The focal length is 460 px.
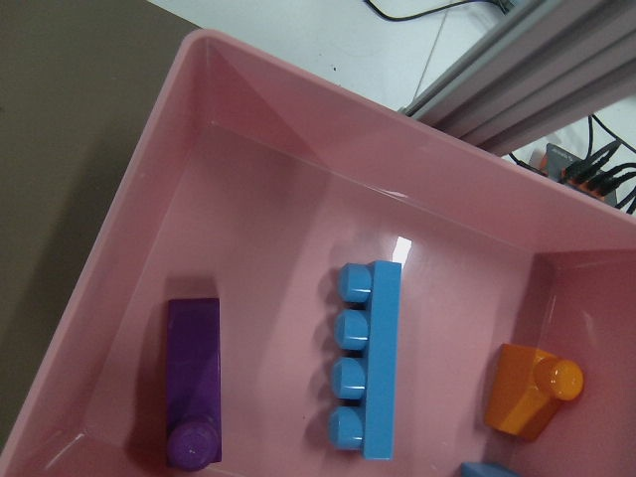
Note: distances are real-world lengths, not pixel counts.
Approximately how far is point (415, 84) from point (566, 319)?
0.28m

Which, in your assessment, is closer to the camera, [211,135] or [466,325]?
[211,135]

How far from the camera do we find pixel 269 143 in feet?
1.09

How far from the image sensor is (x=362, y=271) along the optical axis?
316 millimetres

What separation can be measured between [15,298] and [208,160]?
14.9 cm

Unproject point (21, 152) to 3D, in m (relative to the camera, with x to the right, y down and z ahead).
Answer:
(-0.192, -0.057, 0.298)

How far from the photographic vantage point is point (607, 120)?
55.8 cm

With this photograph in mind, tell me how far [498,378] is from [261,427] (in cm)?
18.0

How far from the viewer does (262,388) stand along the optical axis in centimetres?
31.4

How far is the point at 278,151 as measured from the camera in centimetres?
33.8

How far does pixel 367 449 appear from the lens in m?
0.29

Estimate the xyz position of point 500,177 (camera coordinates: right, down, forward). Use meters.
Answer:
(0.109, -0.038, 0.277)

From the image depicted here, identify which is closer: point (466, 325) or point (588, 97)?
point (588, 97)

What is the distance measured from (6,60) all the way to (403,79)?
0.36m

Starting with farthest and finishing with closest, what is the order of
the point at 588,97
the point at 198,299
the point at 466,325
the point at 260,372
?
1. the point at 466,325
2. the point at 260,372
3. the point at 198,299
4. the point at 588,97

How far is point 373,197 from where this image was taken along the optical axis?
35.1 cm

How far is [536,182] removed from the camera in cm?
27.1

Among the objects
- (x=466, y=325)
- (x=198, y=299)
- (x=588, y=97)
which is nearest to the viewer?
(x=588, y=97)

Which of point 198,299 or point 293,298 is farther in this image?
point 293,298

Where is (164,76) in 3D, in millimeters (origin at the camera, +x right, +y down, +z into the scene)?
(-109, -117, 328)

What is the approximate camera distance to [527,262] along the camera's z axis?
376 mm

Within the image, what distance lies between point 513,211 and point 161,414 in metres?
0.27

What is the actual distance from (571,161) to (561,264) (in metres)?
0.19
